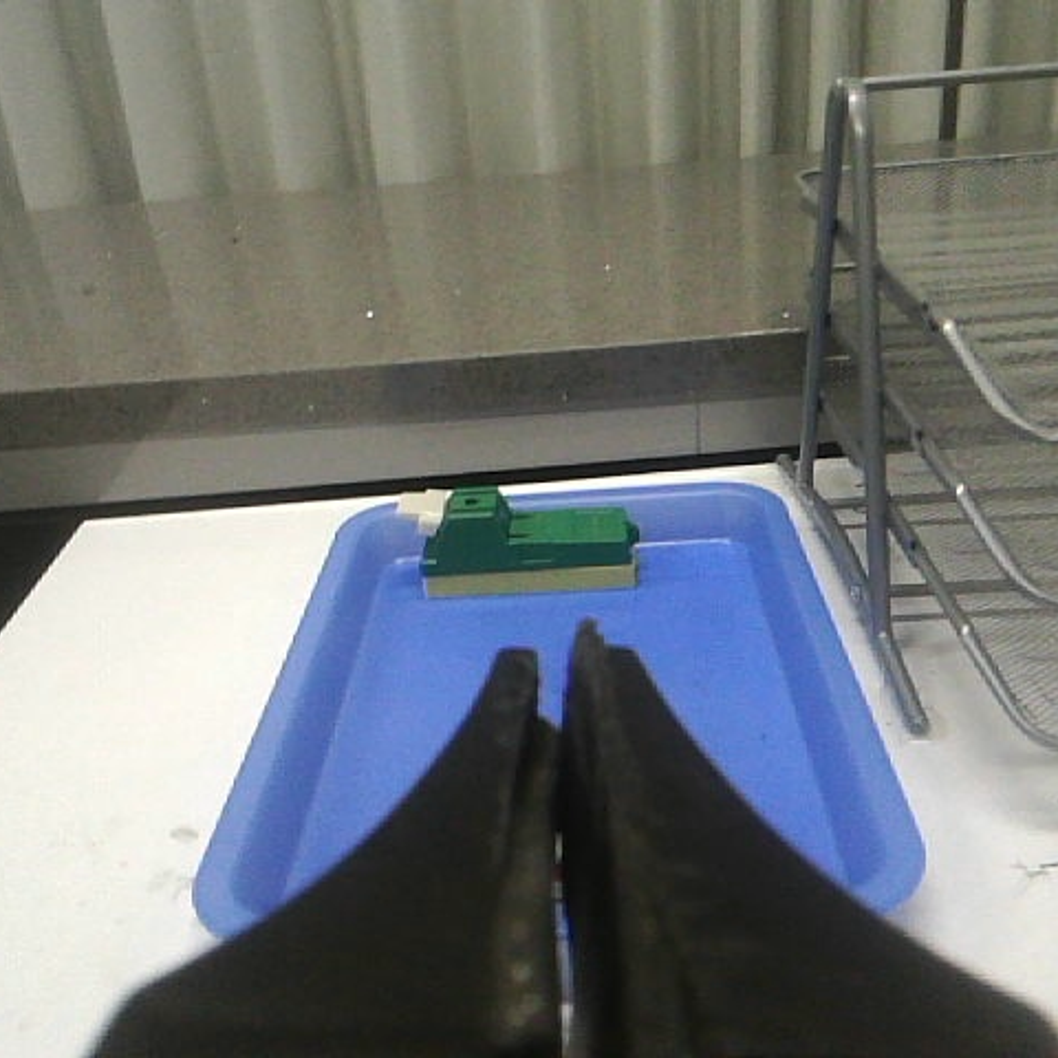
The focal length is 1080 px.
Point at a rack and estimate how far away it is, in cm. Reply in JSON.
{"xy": [1050, 329], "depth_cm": 48.4}
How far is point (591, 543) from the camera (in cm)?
58.9
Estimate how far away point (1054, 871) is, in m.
0.41
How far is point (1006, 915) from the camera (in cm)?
39.3
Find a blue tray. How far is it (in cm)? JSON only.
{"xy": [728, 622], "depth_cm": 56.2}
